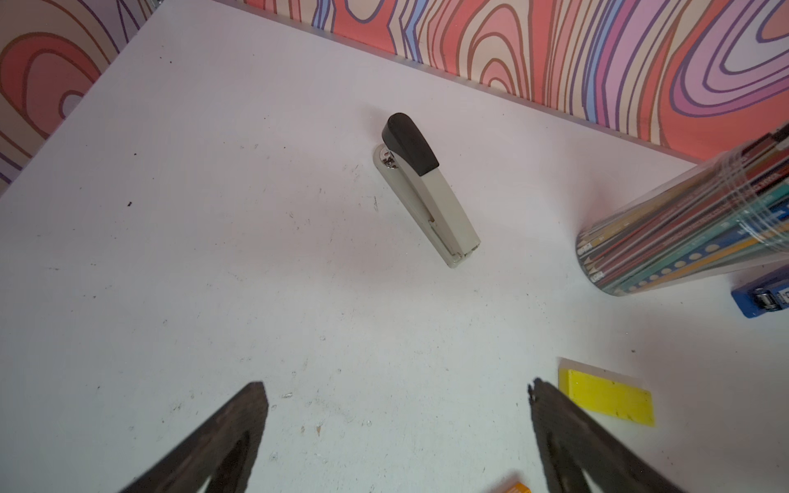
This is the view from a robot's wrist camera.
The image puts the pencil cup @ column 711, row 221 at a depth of 20.6 cm.
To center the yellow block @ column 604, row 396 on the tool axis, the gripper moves 18.9 cm to the right and 14.2 cm down.
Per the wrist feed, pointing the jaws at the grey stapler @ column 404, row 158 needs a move up.
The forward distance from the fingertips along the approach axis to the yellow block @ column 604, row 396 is 10.2 cm.
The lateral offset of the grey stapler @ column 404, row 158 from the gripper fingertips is 0.7 cm to the right.
